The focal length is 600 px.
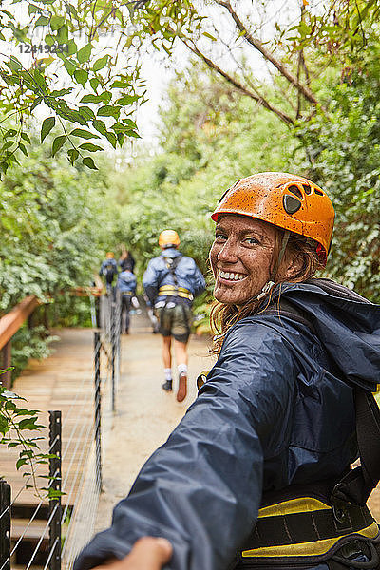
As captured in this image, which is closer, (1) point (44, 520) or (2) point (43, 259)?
(1) point (44, 520)

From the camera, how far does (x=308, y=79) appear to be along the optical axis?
18.2 feet

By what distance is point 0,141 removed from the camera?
2.52m

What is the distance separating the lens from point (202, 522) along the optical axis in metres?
0.88

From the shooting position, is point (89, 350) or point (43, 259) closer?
point (43, 259)

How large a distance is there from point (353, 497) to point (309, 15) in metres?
2.83

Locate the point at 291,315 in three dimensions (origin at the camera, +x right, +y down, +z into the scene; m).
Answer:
(0.25, 0.08, 1.48)

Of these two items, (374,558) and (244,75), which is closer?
(374,558)

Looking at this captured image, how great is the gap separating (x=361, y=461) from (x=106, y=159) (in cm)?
1501

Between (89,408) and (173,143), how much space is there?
492 inches

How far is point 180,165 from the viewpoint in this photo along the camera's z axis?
683 inches

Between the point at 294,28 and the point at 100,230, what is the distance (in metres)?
8.71

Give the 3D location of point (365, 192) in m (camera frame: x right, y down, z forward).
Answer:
(1.43, -0.76, 4.94)

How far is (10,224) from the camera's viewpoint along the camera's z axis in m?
4.72

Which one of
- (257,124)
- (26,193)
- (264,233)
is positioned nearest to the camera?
(264,233)

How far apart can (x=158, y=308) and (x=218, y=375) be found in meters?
6.66

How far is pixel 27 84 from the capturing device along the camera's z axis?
1842mm

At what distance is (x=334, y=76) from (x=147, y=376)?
513 cm

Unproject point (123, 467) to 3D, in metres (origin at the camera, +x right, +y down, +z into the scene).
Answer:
(-0.63, 1.71, 5.66)

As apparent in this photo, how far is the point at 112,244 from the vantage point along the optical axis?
17922 millimetres

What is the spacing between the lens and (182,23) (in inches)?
116

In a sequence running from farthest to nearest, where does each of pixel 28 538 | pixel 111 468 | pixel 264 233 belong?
pixel 111 468 → pixel 28 538 → pixel 264 233

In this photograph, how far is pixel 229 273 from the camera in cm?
174
